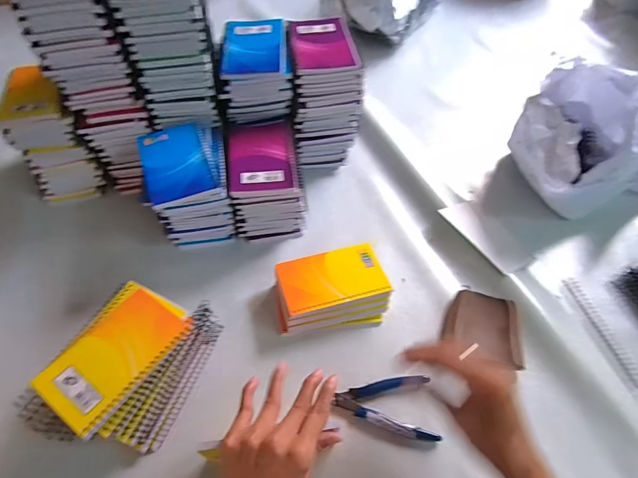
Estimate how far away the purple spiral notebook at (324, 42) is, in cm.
52.4
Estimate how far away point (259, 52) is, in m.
0.514
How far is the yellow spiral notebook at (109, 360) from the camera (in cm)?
36.3
